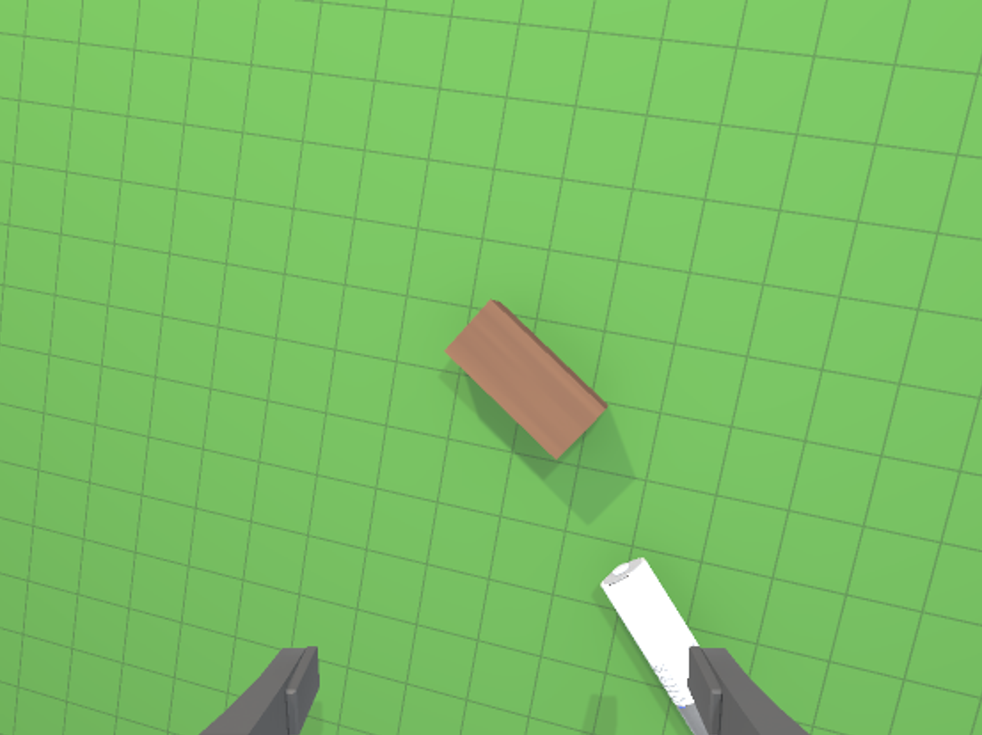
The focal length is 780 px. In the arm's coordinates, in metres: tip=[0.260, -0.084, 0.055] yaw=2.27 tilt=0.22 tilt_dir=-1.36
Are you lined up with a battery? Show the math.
Battery: pixel (656, 632)
Going straight down, the gripper lands at: (549, 564)
Error right in the image: about 0.030 m
Error up in the image: about -0.012 m
Image right, in the arm's axes = (cos(yaw), sin(yaw)) = (cos(2.27), sin(2.27)) = (-0.644, 0.765)
Image up, in the arm's axes = (-sin(yaw), cos(yaw)) = (-0.765, -0.644)
Move = error right * image right + error up * image up = 0.030 * (-0.644, 0.765) + (-0.012) * (-0.765, -0.644) = (-0.010, 0.031) m
Target = tip + move = (0.260, -0.084) + (-0.010, 0.031) = (0.250, -0.053) m
Distance to move = sqrt((-0.010)^2 + 0.031^2) = 0.033 m
Lined up (within 0.02 m)? 0.033 >= 0.02, so no
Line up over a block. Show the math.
Block: pixel (526, 379)
Going straight down, the gripper lands at: (549, 564)
Error right in the image: about -0.006 m
Error up in the image: about 0.056 m
Image right, in the arm's axes = (cos(yaw), sin(yaw)) = (cos(2.27), sin(2.27)) = (-0.644, 0.765)
Image up, in the arm's axes = (-sin(yaw), cos(yaw)) = (-0.765, -0.644)
Move = error right * image right + error up * image up = -0.006 * (-0.644, 0.765) + 0.056 * (-0.765, -0.644) = (-0.039, -0.041) m
Target = tip + move = (0.260, -0.084) + (-0.039, -0.041) = (0.221, -0.125) m
Distance to move = sqrt((-0.039)^2 + (-0.041)^2) = 0.057 m
Already lined up (within 0.02 m)? 0.057 >= 0.02, so no
